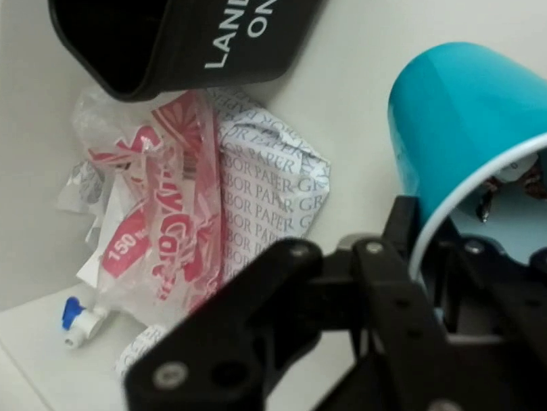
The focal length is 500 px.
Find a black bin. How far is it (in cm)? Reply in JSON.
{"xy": [247, 9], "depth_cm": 34.6}
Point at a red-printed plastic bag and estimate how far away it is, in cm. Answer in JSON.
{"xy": [159, 217], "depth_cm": 44.2}
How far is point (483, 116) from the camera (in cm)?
14.8
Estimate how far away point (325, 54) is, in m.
0.43
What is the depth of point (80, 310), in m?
0.61
